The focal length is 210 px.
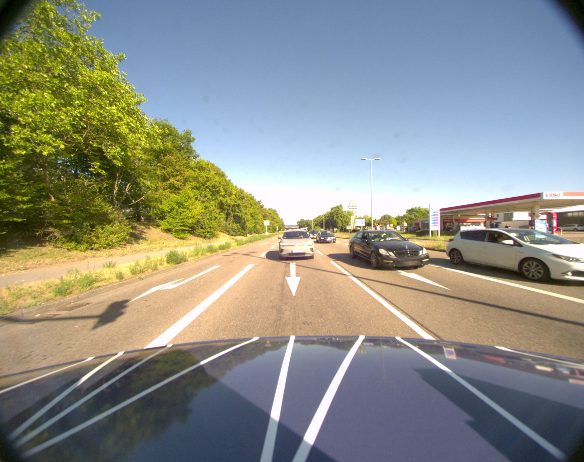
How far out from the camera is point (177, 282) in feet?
24.0

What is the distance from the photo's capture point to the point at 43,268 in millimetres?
8074

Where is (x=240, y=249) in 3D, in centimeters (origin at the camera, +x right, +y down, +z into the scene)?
(-502, 155, 1977)

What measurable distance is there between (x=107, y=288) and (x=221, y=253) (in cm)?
921

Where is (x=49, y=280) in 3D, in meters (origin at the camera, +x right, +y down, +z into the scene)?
(-7.96, 1.54, 6.68)

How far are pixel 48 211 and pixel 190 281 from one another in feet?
27.2

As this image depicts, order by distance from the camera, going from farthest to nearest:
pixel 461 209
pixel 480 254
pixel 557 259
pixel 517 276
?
pixel 461 209 → pixel 480 254 → pixel 517 276 → pixel 557 259

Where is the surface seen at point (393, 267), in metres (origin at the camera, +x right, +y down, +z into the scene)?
(4.22, 1.43, 8.59)

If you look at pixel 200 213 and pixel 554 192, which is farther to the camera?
pixel 554 192

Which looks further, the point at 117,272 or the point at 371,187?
the point at 371,187

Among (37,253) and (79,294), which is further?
(37,253)

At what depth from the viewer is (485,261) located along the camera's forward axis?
6901 mm

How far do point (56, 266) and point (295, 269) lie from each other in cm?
995

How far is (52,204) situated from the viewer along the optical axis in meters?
9.79

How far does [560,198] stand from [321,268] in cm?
4155

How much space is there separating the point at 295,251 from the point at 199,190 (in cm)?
2340

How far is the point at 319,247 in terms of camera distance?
18539mm

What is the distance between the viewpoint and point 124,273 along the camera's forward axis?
7759 millimetres

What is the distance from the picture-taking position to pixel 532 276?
221 inches

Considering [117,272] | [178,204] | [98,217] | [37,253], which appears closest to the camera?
[117,272]

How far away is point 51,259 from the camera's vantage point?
8910 mm

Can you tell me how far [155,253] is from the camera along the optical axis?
46.9 ft

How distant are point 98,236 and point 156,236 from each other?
23.7 ft
